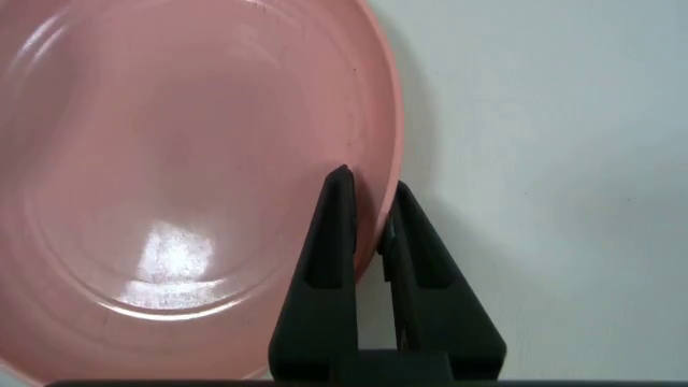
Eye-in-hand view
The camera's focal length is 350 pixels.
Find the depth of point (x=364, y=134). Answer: 5.0 in
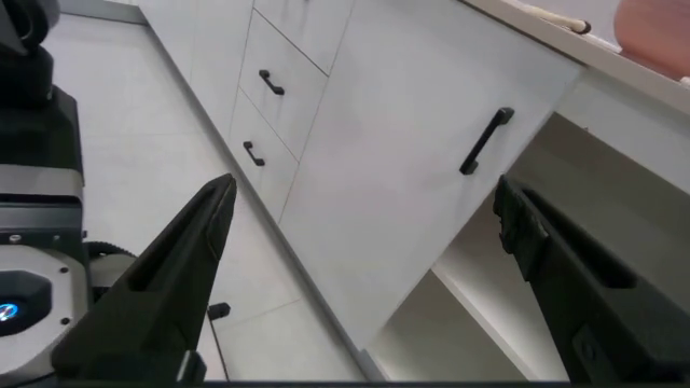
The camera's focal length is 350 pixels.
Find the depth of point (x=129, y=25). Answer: 71.8 in
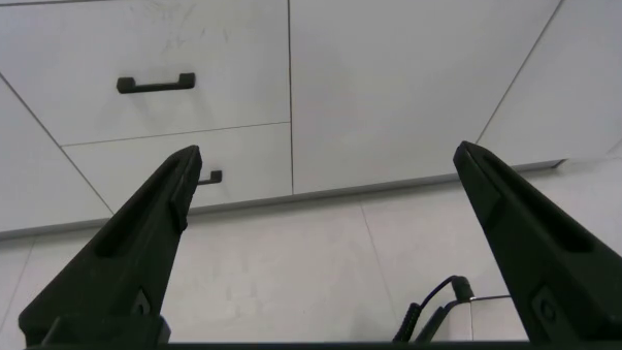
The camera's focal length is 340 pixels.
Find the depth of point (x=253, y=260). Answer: 29.5 in
